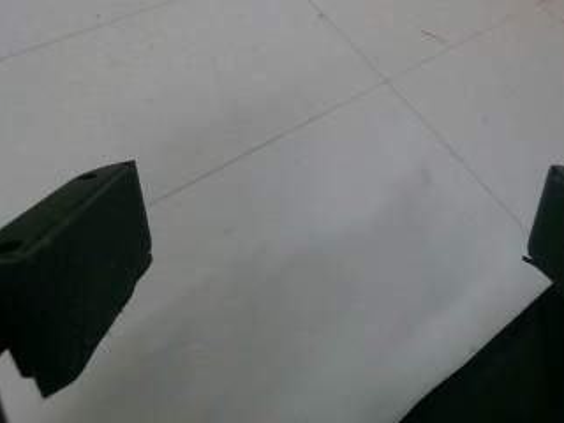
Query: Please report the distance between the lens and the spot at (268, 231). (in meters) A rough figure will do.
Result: That's 0.14 m.
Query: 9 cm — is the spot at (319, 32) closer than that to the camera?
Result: no
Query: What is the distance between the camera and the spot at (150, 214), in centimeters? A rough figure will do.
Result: It's 14 cm away.
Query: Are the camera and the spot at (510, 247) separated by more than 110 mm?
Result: yes
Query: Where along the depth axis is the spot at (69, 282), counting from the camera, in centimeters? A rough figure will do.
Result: Roughly 6 cm.
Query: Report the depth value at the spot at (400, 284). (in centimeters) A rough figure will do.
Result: I'd estimate 13 cm.
